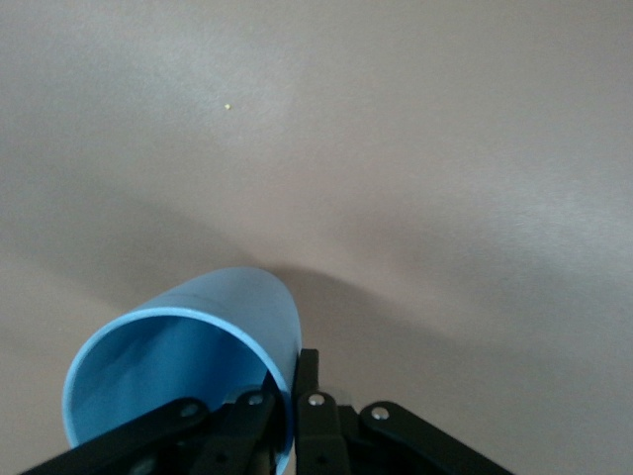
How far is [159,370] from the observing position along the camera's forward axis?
0.18m

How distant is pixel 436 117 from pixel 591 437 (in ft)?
0.77

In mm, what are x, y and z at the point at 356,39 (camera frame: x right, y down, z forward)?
(21, -116, 218)

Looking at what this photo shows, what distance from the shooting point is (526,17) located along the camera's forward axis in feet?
0.68

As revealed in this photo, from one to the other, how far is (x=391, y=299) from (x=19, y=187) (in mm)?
255

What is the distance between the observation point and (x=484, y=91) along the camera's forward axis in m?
0.22

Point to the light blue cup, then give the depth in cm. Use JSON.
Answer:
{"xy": [188, 367], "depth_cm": 19.4}

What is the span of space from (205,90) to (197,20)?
3.9 cm

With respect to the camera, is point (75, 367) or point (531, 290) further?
point (531, 290)

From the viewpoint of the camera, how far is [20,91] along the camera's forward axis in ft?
0.78

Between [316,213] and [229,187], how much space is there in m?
0.06

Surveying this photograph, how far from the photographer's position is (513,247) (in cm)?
23.4

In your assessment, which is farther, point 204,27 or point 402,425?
point 204,27

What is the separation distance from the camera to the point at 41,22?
229 mm

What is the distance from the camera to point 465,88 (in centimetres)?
21.8

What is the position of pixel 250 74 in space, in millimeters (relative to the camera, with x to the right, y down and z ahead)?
(-41, -99, 226)

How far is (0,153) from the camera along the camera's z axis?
0.812ft

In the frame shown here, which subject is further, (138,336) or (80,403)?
(138,336)
